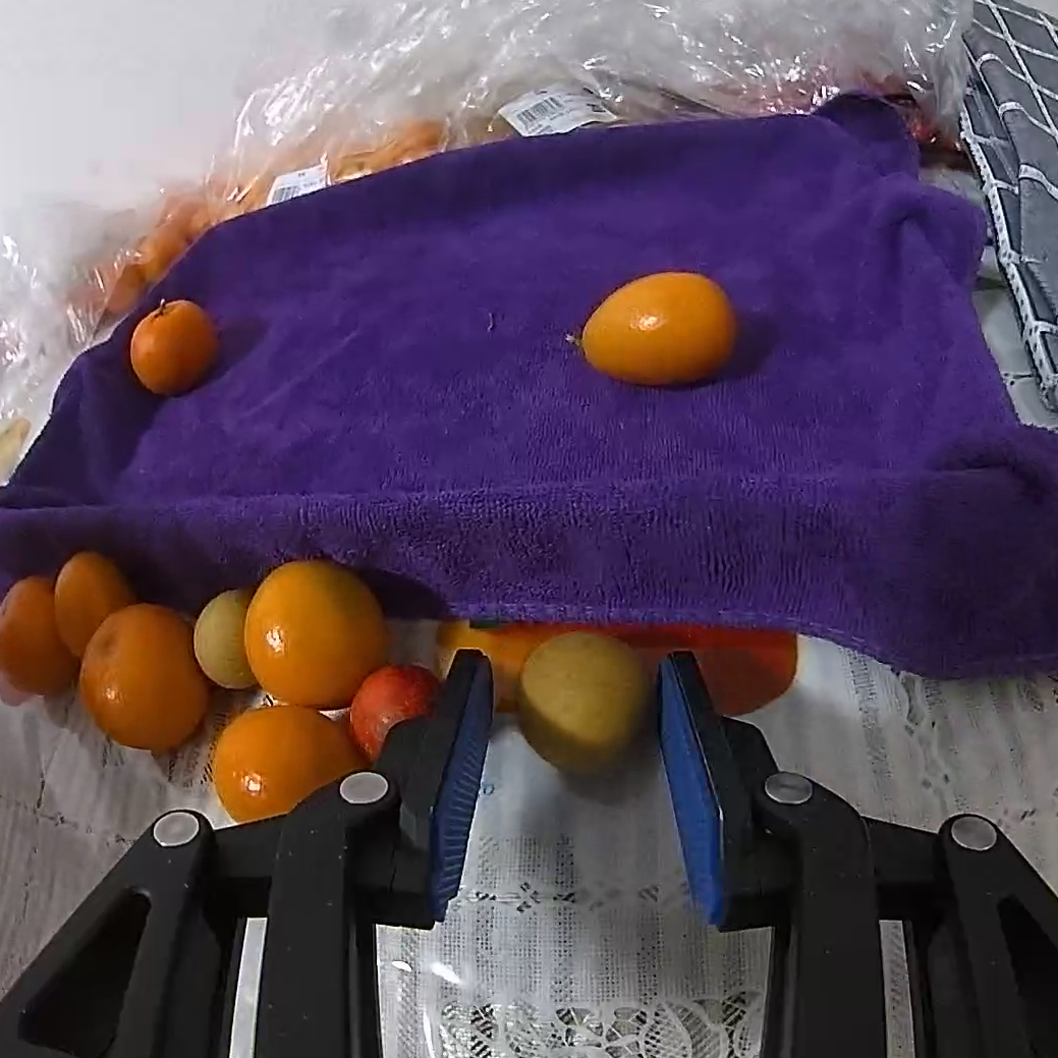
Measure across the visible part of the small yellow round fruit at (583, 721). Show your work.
Physical size: about 2.8 cm
Opposite edges: (583, 630), (583, 773)
Apparent size = 773 - 630 = 143 px
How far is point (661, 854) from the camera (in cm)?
10.6
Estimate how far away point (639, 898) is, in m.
0.101
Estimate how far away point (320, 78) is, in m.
0.310
